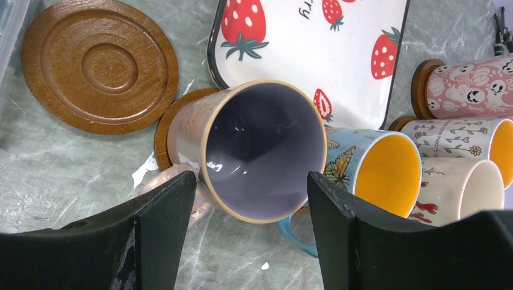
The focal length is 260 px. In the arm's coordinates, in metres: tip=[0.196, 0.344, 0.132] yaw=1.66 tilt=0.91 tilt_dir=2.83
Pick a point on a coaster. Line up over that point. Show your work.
Coaster: at (100, 64)
Where the gripper would land: (200, 156)
Error right in the picture ≈ -0.083 m
Error up in the picture ≈ 0.079 m
Picture right, in the arm's axes = (cos(yaw), sin(yaw)) = (cos(1.66), sin(1.66)) = (-0.089, 0.996)
Picture up, in the arm's axes = (-sin(yaw), cos(yaw)) = (-0.996, -0.089)
Move = error right × picture right + error up × picture up = -0.083 × (-0.089, 0.996) + 0.079 × (-0.996, -0.089) = (-0.071, -0.090) m
New position = tip + move = (0.196, 0.344) + (-0.071, -0.090) = (0.125, 0.254) m
Length of the move = √((-0.071)² + (-0.090)²) = 0.115 m
Lined up before the move (within 0.02 m)? 0.115 ≥ 0.02, so no
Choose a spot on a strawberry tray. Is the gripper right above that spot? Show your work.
Strawberry tray: at (321, 45)
Where the gripper would land: (200, 156)
Error right in the picture ≈ 0.152 m
Error up in the picture ≈ 0.131 m
Picture right, in the arm's axes = (cos(yaw), sin(yaw)) = (cos(1.66), sin(1.66)) = (-0.089, 0.996)
Picture up, in the arm's axes = (-sin(yaw), cos(yaw)) = (-0.996, -0.089)
Move = error right × picture right + error up × picture up = 0.152 × (-0.089, 0.996) + 0.131 × (-0.996, -0.089) = (-0.144, 0.140) m
New position = tip + move = (0.196, 0.344) + (-0.144, 0.140) = (0.052, 0.484) m
Length of the move = √((-0.144)² + 0.140²) = 0.201 m
Lined up (within 0.02 m)? 0.201 ≥ 0.02, so no
